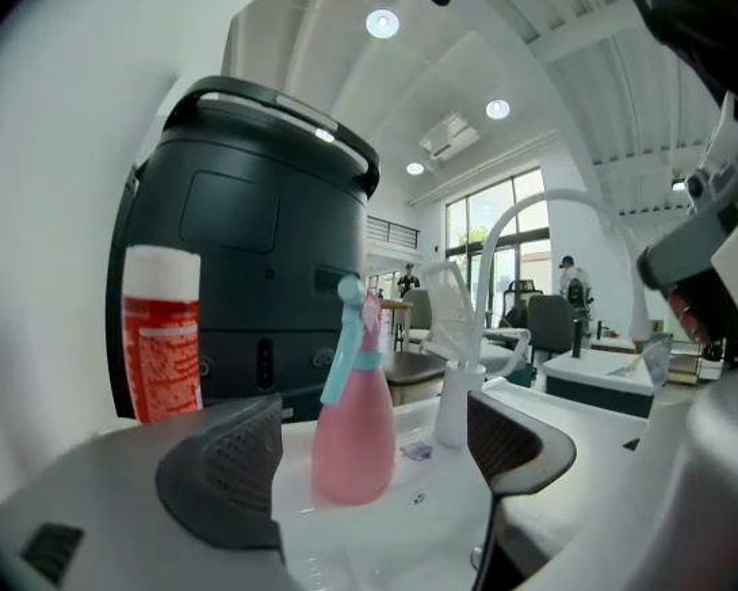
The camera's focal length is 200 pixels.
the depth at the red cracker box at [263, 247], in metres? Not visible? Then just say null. null
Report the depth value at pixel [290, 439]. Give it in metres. About 0.209m
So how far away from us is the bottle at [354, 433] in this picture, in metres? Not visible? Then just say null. About 0.146m
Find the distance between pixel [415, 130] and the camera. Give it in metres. About 4.438m
